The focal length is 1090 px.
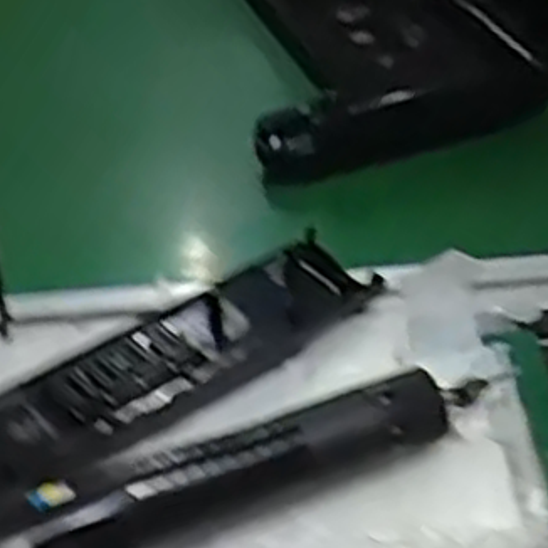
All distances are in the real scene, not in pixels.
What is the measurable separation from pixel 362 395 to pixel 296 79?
350mm

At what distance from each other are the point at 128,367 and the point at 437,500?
0.518ft

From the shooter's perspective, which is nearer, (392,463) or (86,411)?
(392,463)

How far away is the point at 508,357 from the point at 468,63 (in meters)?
0.320

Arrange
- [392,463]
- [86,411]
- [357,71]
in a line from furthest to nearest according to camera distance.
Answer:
[357,71], [86,411], [392,463]

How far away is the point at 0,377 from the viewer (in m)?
0.510

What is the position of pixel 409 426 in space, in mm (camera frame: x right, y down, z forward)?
(54, 61, 439)

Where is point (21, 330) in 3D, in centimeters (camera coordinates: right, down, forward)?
(-12.6, 2.8, 53.6)

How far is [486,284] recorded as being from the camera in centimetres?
54.0

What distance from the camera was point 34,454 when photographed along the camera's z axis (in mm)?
460

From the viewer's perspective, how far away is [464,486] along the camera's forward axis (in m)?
0.441

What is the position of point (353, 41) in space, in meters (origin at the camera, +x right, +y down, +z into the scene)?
(0.053, -0.156, 0.751)

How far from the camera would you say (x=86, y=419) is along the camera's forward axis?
1.576 ft

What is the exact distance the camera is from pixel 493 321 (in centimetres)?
52.7

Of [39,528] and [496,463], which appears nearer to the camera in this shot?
[39,528]

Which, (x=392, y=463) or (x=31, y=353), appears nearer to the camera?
(x=392, y=463)

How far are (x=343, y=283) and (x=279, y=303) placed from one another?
3.4 centimetres

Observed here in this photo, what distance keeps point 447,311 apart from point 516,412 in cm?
7.1

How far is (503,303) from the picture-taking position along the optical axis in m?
0.537

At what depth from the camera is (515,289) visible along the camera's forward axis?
1.769 ft

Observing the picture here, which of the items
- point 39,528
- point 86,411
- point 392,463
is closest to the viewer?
point 39,528

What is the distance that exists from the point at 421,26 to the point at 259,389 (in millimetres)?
393

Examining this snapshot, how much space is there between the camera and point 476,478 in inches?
17.53
